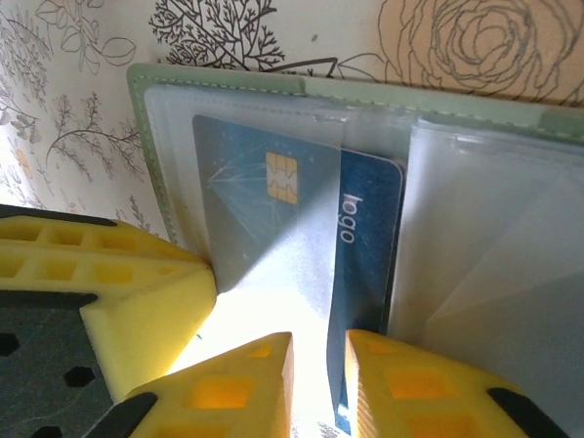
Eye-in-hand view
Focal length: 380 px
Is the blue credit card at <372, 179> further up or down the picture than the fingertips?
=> The blue credit card at <372, 179> is further up in the picture.
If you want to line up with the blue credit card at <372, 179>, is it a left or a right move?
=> The answer is right.
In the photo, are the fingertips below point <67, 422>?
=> No.
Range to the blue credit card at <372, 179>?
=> Roughly 7.6 cm.
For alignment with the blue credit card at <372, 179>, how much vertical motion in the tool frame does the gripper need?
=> Looks like 4.4 cm up.
